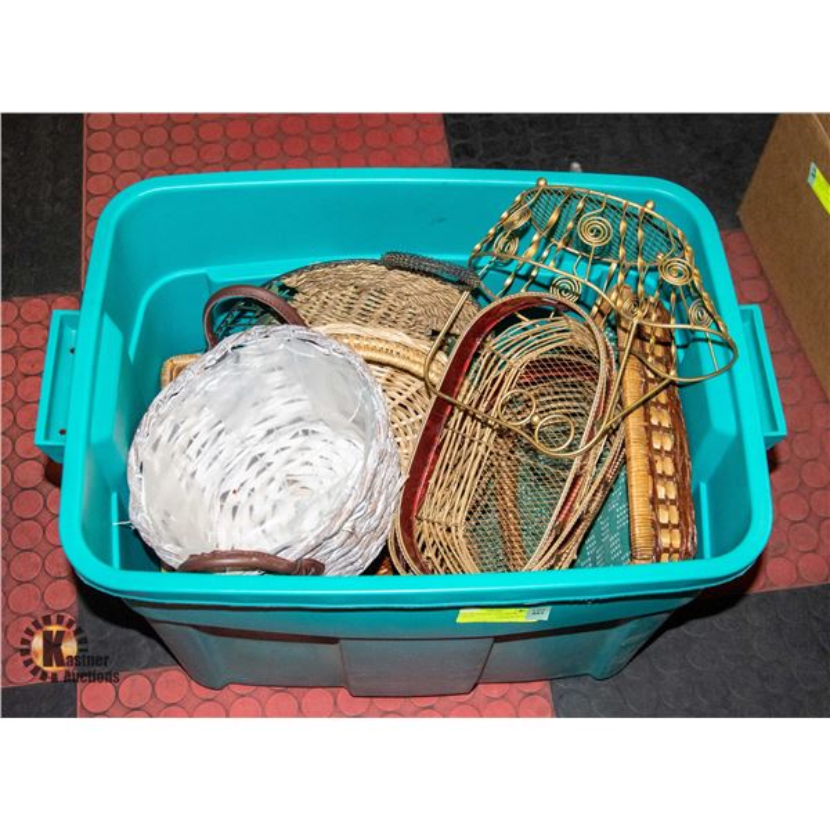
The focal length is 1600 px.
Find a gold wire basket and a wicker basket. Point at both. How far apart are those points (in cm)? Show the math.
Gold wire basket: at (610, 278), depth ~ 158.1 cm
Wicker basket: at (512, 444), depth ~ 160.6 cm
Gap in the image plane ~ 19.0 cm
Depth gap = 160.6 - 158.1 = 2.5 cm
Straight-line distance = sqrt(gap in the image plane**2 + depth gap**2) = sqrt(19.0**2 + 2.5**2) = 19.2 cm
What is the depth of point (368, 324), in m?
1.561
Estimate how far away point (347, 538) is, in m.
1.394
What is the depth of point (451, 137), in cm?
205.2
